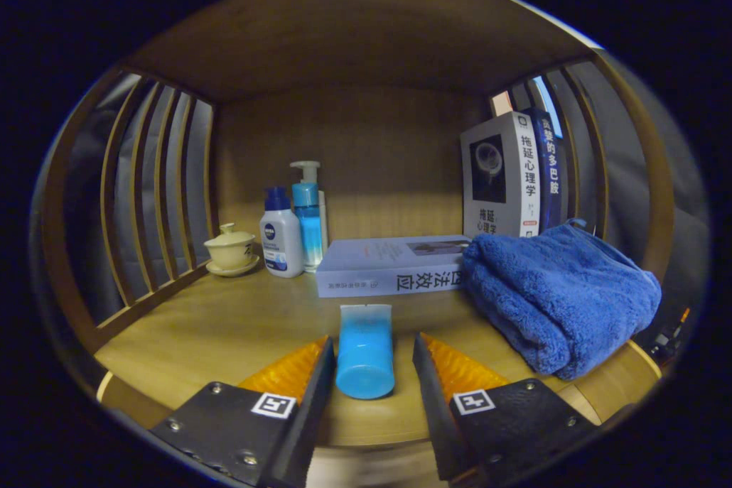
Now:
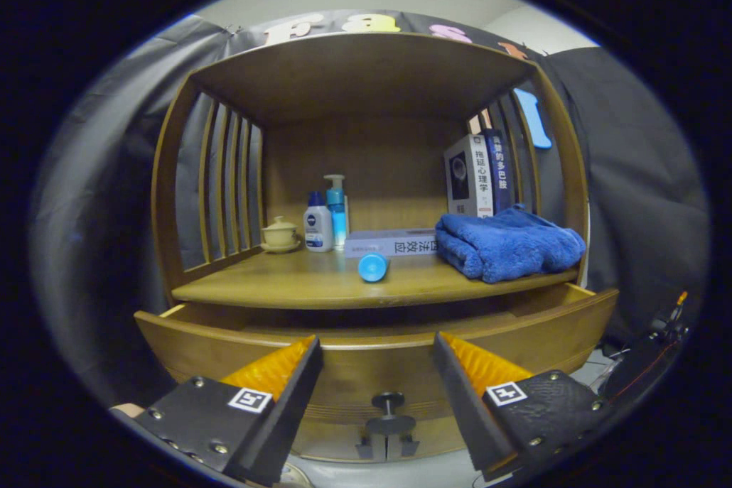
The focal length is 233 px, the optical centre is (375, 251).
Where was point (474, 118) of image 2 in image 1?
[502, 95]
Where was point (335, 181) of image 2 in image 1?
[306, 170]
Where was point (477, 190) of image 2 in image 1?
[522, 194]
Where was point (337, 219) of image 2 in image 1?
[308, 226]
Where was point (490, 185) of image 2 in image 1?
[538, 187]
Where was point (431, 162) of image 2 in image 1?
[442, 146]
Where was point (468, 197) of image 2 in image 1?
[504, 201]
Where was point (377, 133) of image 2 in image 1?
[368, 105]
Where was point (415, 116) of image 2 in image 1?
[422, 85]
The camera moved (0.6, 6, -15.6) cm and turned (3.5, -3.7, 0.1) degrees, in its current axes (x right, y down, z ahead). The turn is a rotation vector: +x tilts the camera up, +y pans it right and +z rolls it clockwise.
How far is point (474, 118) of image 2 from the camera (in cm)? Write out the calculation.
In image 1: (502, 95)
Lens distortion: too large to triangulate
Depth by eye ≈ 45.9 cm
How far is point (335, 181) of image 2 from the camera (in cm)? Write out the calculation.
In image 1: (306, 170)
Lens distortion: too large to triangulate
Depth by eye ≈ 50.3 cm
